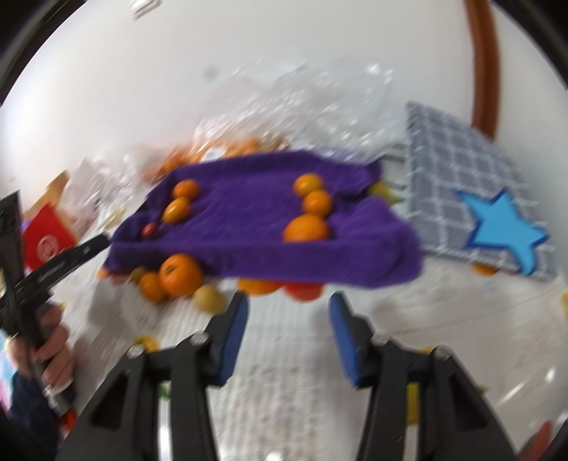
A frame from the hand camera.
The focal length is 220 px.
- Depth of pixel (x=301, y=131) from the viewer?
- The camera sees pixel (x=301, y=131) at a depth of 33.3 centimetres.
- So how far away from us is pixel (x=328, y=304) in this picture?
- The z-distance from the camera to pixel (x=328, y=304) is 17.6 centimetres.
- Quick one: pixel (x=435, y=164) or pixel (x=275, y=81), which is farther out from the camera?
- For pixel (x=275, y=81) versus pixel (x=435, y=164), the deeper object is pixel (x=275, y=81).
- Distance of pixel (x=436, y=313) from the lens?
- Judging by eye, pixel (x=436, y=313) is 14.7 centimetres from the camera.
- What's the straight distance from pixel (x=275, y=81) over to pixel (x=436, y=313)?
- The vector from pixel (x=275, y=81) to pixel (x=436, y=313) has a length of 49.4 centimetres.
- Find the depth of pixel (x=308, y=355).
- Seen from the camera, pixel (x=308, y=355) lies at a depth of 14.6 centimetres.
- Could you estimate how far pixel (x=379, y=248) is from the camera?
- From where the picture was taken, pixel (x=379, y=248) is about 16.6 centimetres away.
